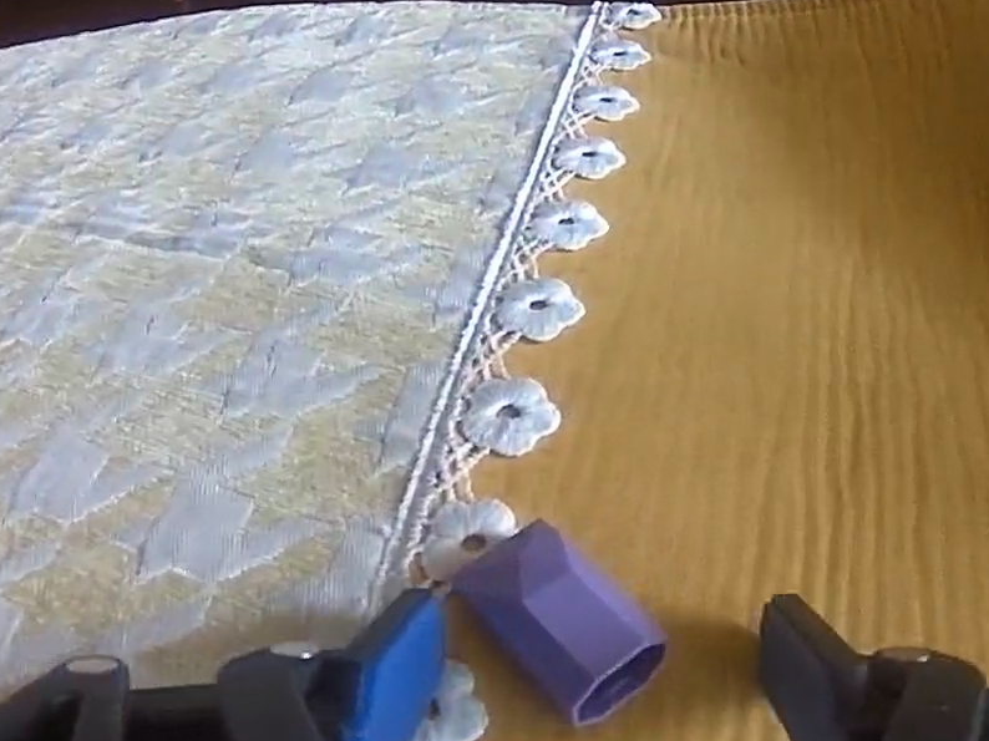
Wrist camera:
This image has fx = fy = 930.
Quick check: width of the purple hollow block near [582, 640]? For the purple hollow block near [582, 640], the width is 2.1 centimeters.
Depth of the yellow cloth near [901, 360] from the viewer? The camera sees the yellow cloth near [901, 360] at a depth of 21.1 centimeters.
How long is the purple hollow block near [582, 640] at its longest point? Judging from the image, the purple hollow block near [582, 640] is about 3.6 centimeters long.
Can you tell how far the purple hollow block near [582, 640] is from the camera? The purple hollow block near [582, 640] is at a depth of 14.8 centimeters.
